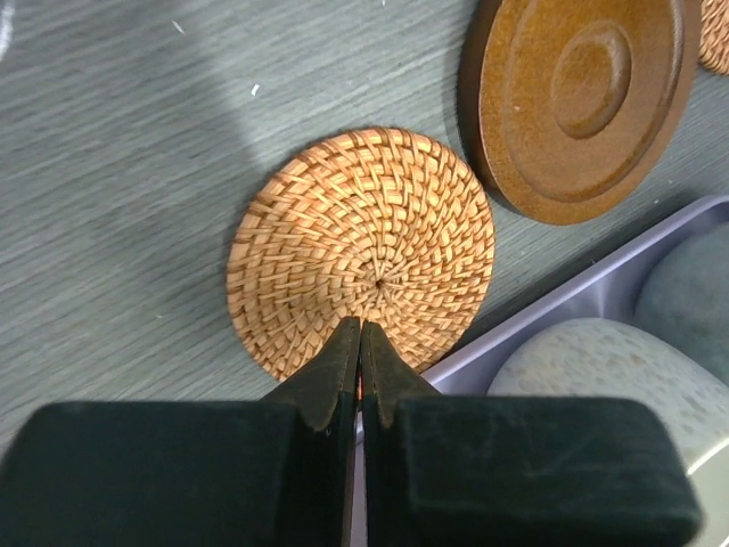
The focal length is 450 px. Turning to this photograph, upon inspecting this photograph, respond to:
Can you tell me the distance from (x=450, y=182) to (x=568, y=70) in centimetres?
6.1

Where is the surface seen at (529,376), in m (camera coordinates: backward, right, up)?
(-0.179, 0.066, -0.041)

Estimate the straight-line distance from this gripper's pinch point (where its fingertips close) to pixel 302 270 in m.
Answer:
0.03

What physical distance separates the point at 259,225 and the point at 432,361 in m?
0.10

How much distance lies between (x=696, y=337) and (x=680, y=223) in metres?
0.06

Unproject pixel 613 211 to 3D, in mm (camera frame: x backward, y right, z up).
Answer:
(-211, 118, 31)

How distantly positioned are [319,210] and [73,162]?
7.0 centimetres

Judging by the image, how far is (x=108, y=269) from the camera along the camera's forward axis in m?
0.13

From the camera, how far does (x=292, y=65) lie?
0.434 feet

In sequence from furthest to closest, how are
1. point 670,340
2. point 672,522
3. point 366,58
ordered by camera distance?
point 670,340 → point 366,58 → point 672,522

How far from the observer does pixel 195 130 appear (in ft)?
0.42

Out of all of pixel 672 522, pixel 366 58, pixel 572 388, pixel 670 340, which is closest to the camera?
pixel 672 522

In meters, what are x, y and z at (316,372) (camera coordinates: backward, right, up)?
(-0.096, -0.011, -0.021)

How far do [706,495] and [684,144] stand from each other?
0.511ft

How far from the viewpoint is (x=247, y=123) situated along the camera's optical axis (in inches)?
5.26

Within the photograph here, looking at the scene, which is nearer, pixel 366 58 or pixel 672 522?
pixel 672 522

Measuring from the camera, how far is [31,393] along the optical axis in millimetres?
138

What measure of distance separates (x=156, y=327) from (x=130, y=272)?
21 millimetres

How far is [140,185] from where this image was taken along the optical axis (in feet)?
0.42

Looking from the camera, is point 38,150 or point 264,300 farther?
point 264,300

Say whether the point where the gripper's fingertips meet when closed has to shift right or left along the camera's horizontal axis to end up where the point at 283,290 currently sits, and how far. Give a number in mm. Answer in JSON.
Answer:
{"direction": "left", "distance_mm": 26}

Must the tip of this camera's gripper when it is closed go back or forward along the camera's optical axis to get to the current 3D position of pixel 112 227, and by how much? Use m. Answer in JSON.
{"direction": "back", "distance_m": 0.020}

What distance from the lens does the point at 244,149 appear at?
136 mm

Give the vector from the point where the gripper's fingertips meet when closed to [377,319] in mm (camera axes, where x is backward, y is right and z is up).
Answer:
(-25, 7, 0)

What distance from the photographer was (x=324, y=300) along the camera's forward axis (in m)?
0.16

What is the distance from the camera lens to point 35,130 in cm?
11.4
